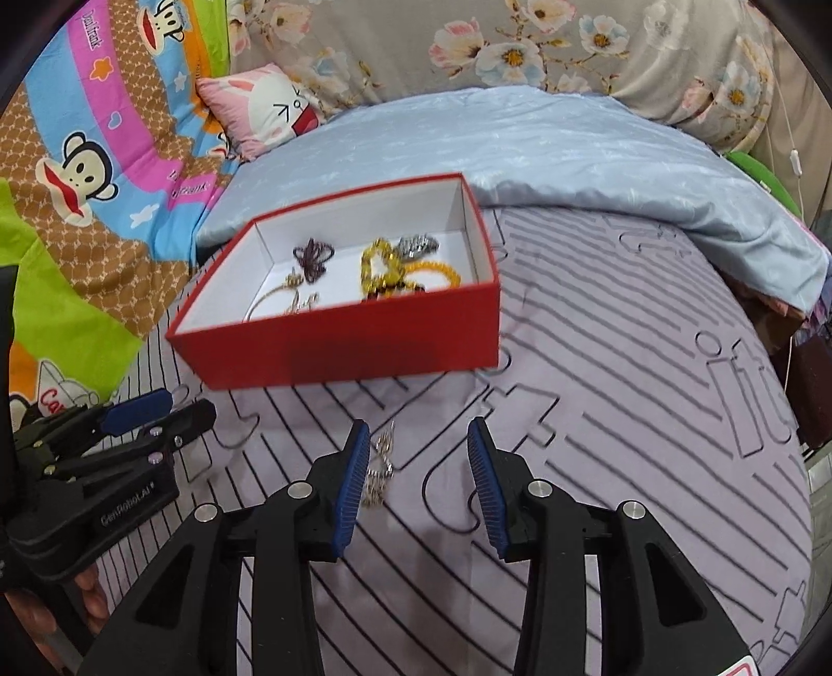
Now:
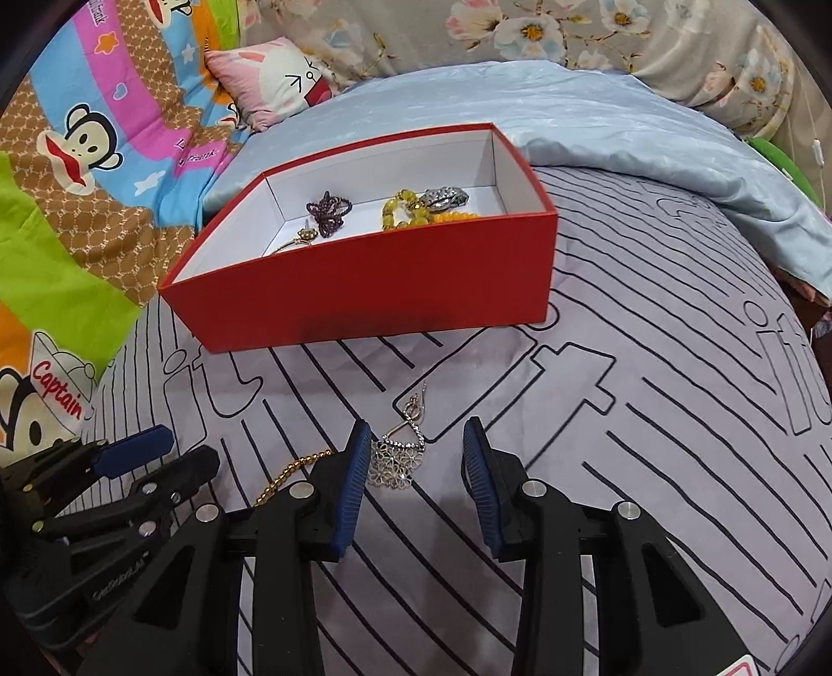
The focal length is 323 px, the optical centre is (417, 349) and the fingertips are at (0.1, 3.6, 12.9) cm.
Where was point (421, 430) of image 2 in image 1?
[391, 461]
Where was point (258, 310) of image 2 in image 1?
[254, 359]
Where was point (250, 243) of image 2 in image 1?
[243, 288]
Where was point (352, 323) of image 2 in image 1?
[335, 368]
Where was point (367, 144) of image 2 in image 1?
[348, 195]
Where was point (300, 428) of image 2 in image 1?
[293, 459]
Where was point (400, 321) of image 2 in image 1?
[375, 366]
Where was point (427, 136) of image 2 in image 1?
[401, 187]
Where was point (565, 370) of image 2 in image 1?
[512, 409]
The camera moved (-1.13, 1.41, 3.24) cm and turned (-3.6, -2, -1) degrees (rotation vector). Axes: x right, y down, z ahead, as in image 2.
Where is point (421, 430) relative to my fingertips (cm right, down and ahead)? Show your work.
Same point in image 1: (391, 461)
Lens distortion: too large to triangulate
Depth ≈ 14.2 cm
Right of the camera = (x − centre x) × depth ÷ focal length = (421 − 417) × 14.2 ÷ 323 = 0.2 cm
Down from the camera = (y − centre y) × depth ÷ focal length = (430 − 349) × 14.2 ÷ 323 = 3.6 cm
From the fingertips = (right, down, depth) − fingertips = (0.2, 3.6, 14.2) − (0.1, 3.6, 12.9) = (0.1, 0.0, 1.3) cm
Would the fingertips close on that exact spot? maybe
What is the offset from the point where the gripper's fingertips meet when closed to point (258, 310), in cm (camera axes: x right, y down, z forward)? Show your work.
Same point in image 1: (254, 359)
Lens distortion: too large to triangulate
Depth ≈ 16.3 cm
Right of the camera ≈ -8.9 cm
Down from the camera ≈ -2.2 cm
From the fingertips = (right, down, depth) − fingertips = (-8.9, -2.2, 16.3) − (0.1, 3.6, 12.9) = (-9.0, -5.8, 3.4) cm
Would the fingertips close on that exact spot? no
